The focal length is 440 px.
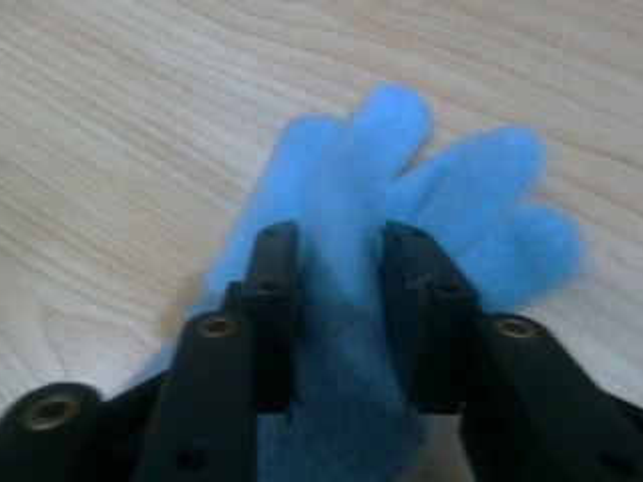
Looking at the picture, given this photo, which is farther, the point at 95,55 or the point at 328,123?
the point at 95,55

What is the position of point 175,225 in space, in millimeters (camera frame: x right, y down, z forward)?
(-42, -4, 122)

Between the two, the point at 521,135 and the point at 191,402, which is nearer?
the point at 191,402

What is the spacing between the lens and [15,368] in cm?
10.8

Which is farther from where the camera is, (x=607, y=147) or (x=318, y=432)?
(x=607, y=147)

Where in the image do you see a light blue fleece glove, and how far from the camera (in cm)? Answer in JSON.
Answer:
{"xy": [392, 201], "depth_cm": 10.4}

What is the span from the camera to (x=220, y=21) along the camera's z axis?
5.96 inches

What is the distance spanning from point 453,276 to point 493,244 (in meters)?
0.025

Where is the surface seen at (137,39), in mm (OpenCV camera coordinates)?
(-64, -71, 149)

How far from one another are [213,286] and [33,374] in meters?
0.053

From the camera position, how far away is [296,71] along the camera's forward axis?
0.143 m

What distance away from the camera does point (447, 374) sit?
0.076m

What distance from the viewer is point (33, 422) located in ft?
0.170

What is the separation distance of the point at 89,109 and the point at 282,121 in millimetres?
64

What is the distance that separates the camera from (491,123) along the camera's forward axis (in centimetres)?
13.4

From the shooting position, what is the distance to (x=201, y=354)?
0.206 feet

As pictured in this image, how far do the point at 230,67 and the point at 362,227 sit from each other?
3.19 inches

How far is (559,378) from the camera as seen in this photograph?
60mm
